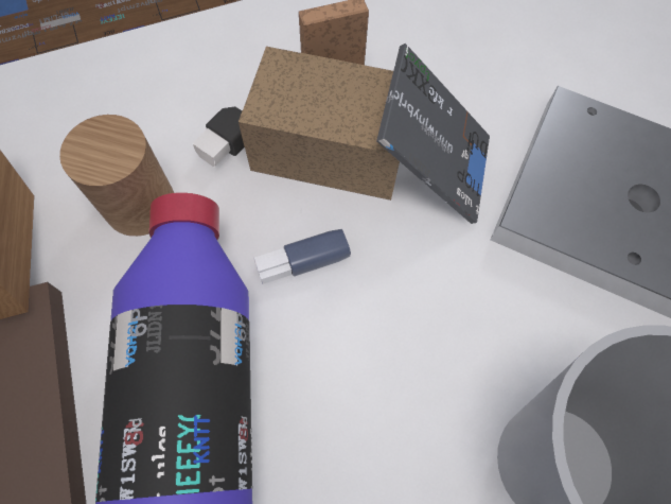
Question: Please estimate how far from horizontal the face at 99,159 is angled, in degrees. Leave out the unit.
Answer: 0

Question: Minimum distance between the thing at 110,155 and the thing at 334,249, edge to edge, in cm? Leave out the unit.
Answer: 5.1

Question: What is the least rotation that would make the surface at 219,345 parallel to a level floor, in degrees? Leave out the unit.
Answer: 44

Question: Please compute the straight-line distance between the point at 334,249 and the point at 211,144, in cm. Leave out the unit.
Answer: 8.5

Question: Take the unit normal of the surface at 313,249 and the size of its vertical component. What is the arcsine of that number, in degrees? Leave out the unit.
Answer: 89

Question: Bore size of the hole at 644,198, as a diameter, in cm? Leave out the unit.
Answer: 1.6

